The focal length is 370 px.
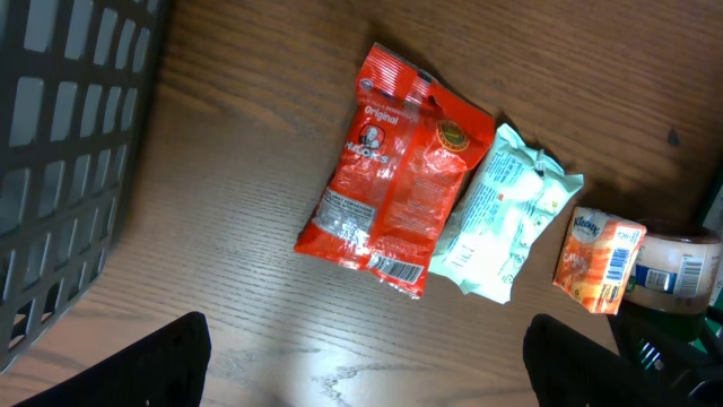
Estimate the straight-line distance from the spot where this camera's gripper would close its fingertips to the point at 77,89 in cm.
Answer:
16.8

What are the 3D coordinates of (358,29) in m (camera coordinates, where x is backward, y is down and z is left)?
(-0.273, -0.130, 0.004)

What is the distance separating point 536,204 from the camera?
287 mm

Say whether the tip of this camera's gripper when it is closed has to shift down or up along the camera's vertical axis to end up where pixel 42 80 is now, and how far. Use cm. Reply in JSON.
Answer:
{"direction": "up", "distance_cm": 8.1}

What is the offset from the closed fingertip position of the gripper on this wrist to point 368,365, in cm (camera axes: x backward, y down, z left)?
(-24.3, 11.6, -0.6)

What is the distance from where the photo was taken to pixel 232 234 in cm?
30.1

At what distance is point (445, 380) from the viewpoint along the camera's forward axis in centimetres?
34.8

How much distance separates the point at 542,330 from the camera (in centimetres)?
8.7

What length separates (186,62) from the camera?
269 mm

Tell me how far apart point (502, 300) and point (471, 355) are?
0.07m

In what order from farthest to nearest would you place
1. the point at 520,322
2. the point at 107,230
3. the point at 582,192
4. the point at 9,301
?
the point at 520,322 > the point at 582,192 > the point at 107,230 > the point at 9,301

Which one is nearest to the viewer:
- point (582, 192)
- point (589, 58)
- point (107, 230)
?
point (107, 230)

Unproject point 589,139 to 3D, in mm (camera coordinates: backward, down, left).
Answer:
(-305, -54, -189)

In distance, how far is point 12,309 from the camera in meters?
0.17

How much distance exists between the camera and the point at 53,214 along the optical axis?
0.573ft

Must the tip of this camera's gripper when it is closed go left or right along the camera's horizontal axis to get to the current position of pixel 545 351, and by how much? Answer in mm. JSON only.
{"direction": "right", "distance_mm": 43}

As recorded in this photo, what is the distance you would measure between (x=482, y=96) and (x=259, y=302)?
252 mm

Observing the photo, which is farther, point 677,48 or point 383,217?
point 677,48

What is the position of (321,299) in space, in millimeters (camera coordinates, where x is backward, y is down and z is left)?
(-319, 83, 37)

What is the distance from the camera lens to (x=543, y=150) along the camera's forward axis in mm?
304

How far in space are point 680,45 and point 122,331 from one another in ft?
1.71

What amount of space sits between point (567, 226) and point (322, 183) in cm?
21.8

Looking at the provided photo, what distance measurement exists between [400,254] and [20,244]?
0.22 metres

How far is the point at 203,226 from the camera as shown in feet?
0.98

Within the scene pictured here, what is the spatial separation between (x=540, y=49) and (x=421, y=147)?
0.13m

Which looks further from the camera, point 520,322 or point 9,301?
point 520,322
